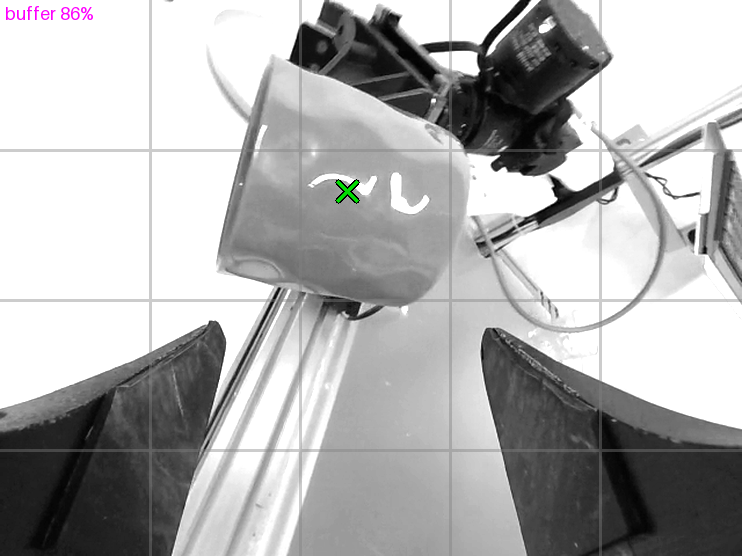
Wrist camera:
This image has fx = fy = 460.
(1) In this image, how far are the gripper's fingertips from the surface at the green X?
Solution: 4.9 centimetres.
